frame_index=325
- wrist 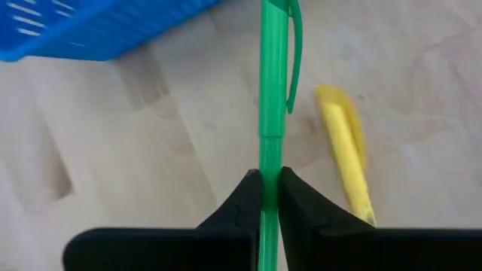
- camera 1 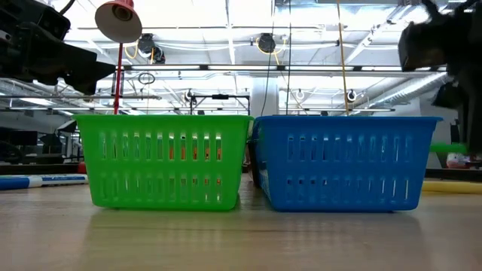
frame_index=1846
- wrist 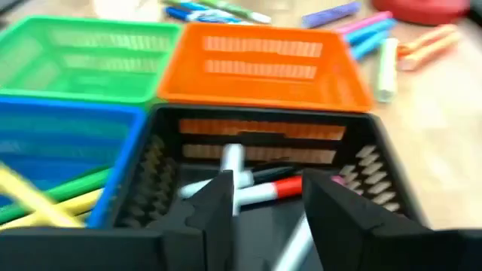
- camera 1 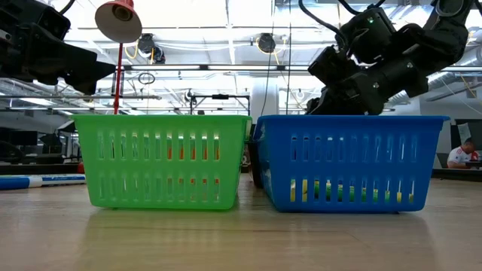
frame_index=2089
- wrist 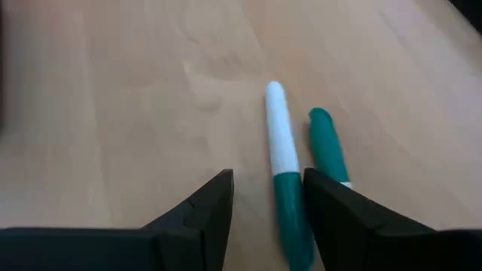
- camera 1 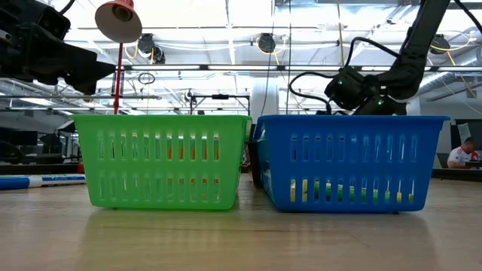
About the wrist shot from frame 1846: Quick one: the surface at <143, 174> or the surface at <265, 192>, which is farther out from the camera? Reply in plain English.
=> Of the two, the surface at <265, 192> and the surface at <143, 174>, the farther is the surface at <265, 192>.
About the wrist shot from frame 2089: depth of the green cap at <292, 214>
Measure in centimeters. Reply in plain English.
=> The range from the camera to the green cap at <292, 214> is 9.8 cm.
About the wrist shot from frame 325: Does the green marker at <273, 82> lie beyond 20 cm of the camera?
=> No
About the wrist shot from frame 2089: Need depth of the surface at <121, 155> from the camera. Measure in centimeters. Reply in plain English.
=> The range from the camera to the surface at <121, 155> is 11.1 cm.
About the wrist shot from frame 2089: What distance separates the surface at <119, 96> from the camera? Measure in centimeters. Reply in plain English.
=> The distance from the camera to the surface at <119, 96> comes out to 12.2 cm.
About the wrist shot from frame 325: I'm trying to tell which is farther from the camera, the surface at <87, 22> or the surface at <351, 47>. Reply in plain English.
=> Measured from the camera, the farther of the surface at <87, 22> and the surface at <351, 47> is the surface at <351, 47>.
